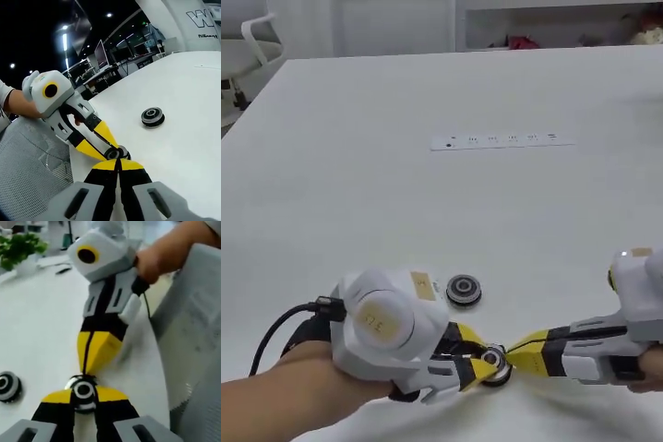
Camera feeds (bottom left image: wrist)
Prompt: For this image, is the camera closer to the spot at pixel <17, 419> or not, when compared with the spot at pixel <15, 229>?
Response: yes

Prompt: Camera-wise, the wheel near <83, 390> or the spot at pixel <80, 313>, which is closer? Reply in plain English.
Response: The wheel near <83, 390> is in front.

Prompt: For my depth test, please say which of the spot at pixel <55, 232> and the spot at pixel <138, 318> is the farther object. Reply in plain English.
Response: I think the spot at pixel <55, 232>.

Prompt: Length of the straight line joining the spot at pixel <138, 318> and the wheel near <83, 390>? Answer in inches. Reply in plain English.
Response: I'd say 7.3 inches.

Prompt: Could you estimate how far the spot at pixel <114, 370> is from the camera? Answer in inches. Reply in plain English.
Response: Roughly 6.5 inches.

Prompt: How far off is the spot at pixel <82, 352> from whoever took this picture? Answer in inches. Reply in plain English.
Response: It's roughly 5.5 inches from the lens.

